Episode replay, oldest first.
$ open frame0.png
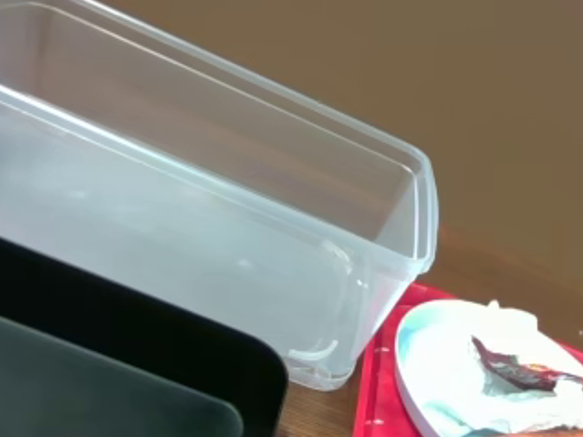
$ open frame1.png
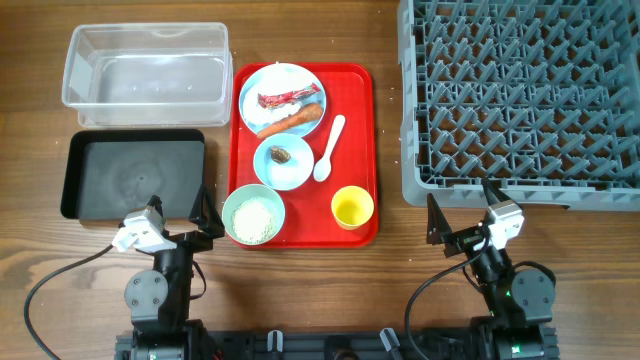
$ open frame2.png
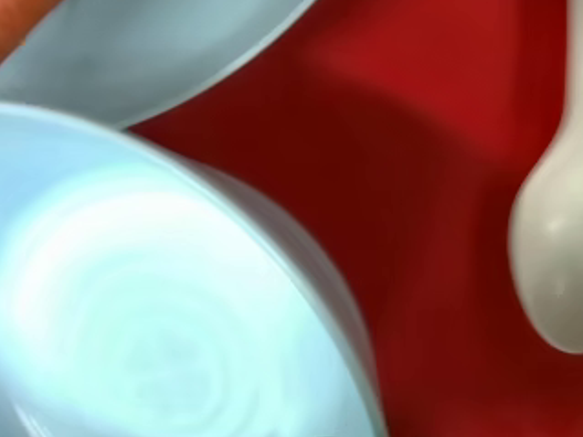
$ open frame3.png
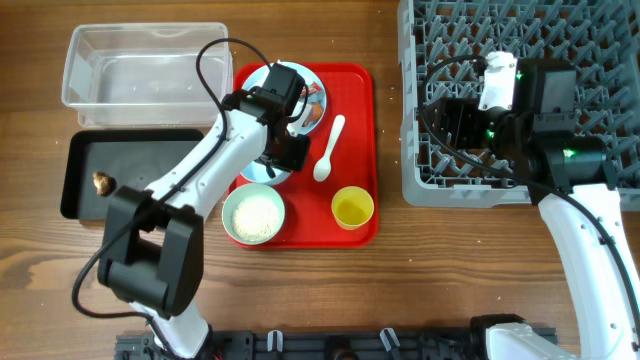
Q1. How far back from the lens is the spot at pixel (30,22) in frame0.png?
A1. 45.5cm.

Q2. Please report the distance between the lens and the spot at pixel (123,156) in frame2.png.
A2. 12.3cm.

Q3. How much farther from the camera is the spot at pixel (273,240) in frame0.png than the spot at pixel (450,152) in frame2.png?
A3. 16.3cm.

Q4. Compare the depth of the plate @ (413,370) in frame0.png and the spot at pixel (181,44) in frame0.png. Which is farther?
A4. The spot at pixel (181,44) in frame0.png.

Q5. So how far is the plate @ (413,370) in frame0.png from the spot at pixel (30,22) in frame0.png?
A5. 35.8cm.

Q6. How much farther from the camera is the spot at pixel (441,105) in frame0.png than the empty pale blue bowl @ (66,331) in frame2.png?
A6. 42.4cm.

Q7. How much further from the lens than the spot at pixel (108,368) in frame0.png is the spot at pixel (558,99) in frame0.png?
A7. 23.3cm.

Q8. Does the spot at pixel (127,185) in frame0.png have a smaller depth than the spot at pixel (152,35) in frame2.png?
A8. No.

